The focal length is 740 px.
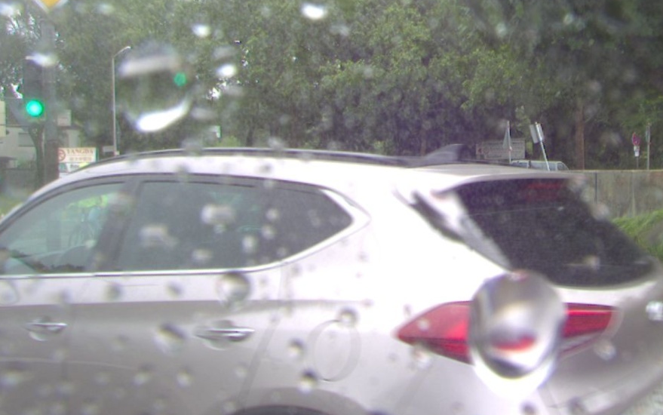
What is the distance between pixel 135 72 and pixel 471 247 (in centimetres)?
4244

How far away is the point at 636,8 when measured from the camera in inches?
269

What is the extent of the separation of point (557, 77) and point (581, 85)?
1560 mm

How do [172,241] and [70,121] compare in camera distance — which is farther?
[70,121]

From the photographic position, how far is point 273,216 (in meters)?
2.50

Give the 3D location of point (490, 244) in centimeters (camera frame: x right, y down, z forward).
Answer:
(46, 10, 211)

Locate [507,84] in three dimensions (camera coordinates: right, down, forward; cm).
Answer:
(1007, -678, 4115)

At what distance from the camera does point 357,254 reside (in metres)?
2.29

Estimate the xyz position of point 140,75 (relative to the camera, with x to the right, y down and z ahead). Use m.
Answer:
(-10.24, -6.98, 42.06)

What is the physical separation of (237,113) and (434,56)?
16.7 metres

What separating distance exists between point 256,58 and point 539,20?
4632 centimetres

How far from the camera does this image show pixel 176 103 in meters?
42.2

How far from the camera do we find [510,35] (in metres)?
7.87

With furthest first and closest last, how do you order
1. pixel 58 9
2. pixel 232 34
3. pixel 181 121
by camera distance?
pixel 232 34, pixel 181 121, pixel 58 9

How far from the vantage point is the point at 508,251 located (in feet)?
6.82

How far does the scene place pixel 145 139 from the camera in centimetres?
4090

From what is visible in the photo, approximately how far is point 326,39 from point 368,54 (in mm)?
4435

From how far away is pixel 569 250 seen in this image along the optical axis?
216 cm

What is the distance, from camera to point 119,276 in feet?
9.82

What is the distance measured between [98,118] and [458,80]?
2203cm

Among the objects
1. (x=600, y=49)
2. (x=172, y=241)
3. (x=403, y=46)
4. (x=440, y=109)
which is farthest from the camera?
(x=440, y=109)

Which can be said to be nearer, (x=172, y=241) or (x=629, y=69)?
(x=172, y=241)
